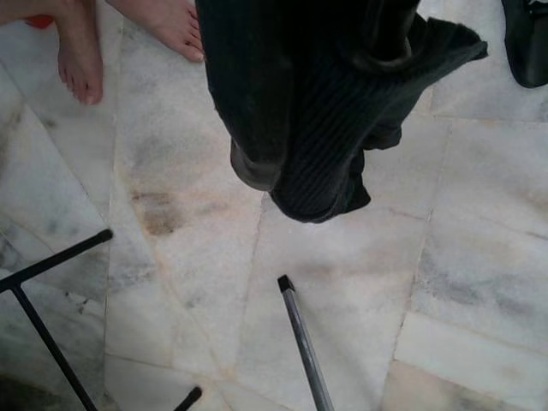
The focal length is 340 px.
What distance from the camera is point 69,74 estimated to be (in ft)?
2.166

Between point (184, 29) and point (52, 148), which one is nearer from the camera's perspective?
point (184, 29)

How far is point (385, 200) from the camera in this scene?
643 mm

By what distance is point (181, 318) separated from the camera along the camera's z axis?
0.755 meters

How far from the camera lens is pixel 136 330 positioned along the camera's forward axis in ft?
2.554

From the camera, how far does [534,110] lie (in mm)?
581

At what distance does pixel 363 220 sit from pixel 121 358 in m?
0.640

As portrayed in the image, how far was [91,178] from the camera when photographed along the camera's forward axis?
2.364ft

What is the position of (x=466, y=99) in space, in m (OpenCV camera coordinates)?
(0.335, -0.194, 0.594)

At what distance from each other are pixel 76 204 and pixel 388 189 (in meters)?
0.647

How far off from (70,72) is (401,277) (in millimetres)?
754

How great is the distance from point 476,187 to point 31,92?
35.18 inches

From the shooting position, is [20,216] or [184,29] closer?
[184,29]

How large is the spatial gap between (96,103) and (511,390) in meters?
1.007

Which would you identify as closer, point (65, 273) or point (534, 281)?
point (534, 281)

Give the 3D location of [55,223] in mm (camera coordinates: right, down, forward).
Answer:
(-484, 27, 752)

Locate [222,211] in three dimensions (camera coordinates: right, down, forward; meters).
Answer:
(-0.106, 0.002, 0.695)

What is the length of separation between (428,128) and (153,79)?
1.714 ft

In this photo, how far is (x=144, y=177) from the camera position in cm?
70.4

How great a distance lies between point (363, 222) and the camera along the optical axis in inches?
25.87

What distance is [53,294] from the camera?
31.06 inches
